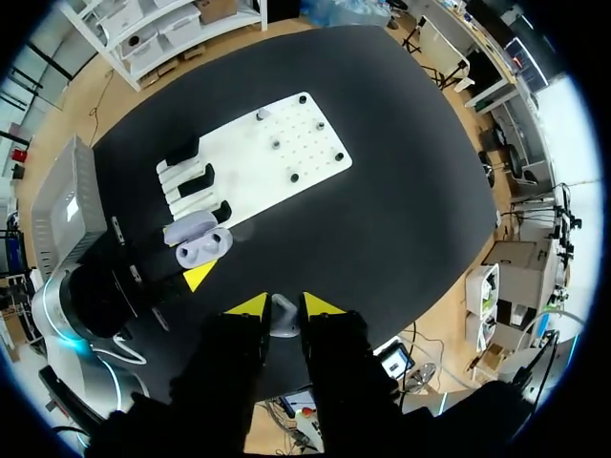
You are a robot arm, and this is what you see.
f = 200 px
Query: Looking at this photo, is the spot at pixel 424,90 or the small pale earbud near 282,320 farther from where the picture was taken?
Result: The spot at pixel 424,90, I'd say.
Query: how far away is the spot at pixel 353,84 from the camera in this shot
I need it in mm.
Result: Estimated at 315 millimetres.
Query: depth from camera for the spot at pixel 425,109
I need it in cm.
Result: Depth: 32.8 centimetres.
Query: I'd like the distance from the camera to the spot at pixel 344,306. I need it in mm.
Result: It's roughly 306 millimetres from the lens.
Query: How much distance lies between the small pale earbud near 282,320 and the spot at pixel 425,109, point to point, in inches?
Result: Just about 19.2 inches.
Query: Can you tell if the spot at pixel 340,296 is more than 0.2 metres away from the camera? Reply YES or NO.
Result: YES
